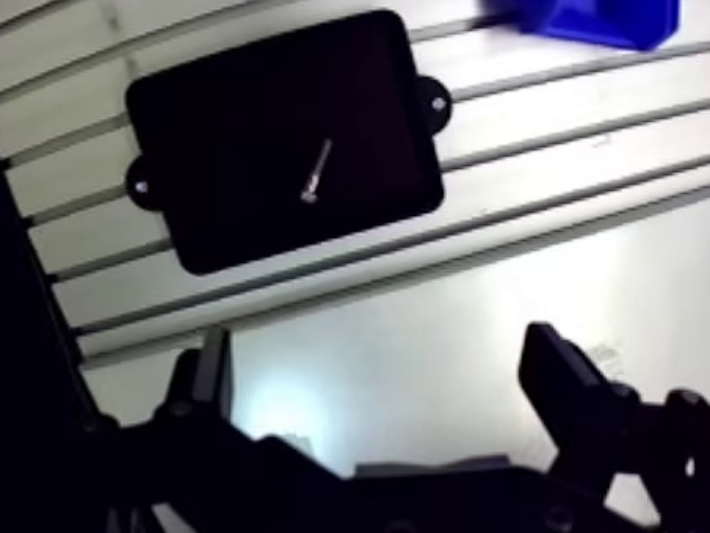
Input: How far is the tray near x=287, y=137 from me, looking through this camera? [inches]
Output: That's 16.2 in.
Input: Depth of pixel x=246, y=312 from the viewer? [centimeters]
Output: About 46.7 cm.
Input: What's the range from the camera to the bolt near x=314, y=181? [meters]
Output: 0.421 m.
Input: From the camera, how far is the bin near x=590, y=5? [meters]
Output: Around 0.413 m.
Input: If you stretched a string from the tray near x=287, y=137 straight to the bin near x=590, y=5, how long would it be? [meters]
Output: approx 0.259 m
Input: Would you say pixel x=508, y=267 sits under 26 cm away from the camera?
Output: no
